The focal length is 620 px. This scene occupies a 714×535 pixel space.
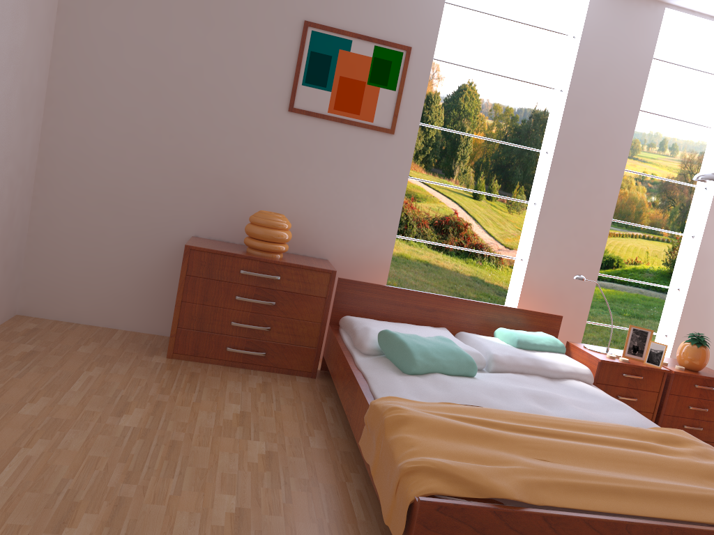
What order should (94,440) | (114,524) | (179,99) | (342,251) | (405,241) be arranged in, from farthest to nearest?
(405,241)
(342,251)
(179,99)
(94,440)
(114,524)

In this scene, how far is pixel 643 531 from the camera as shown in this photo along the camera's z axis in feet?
5.90

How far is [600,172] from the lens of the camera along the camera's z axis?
3.98m

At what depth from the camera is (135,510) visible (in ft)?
6.12

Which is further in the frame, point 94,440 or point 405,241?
point 405,241

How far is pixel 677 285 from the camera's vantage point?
170 inches

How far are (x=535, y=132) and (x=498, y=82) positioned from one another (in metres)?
0.59

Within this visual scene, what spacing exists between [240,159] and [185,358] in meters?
1.17

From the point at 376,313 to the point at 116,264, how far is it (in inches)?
60.3

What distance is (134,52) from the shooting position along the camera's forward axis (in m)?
3.41

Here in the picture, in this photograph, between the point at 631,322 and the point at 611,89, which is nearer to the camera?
the point at 611,89

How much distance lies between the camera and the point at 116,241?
355 centimetres

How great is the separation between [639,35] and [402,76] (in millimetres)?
1550

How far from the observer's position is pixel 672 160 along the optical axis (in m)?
5.87

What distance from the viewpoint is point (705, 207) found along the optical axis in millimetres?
4198

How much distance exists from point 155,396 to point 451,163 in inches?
157

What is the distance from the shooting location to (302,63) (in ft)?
11.7

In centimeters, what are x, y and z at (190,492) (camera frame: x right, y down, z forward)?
(-55, 74, 203)

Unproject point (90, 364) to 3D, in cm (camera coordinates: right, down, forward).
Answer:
(-129, 47, 298)

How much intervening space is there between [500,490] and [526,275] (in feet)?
8.00

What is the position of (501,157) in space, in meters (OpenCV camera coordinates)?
(1.40, -1.06, 5.99)

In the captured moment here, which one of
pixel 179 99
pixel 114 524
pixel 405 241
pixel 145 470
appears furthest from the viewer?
pixel 405 241
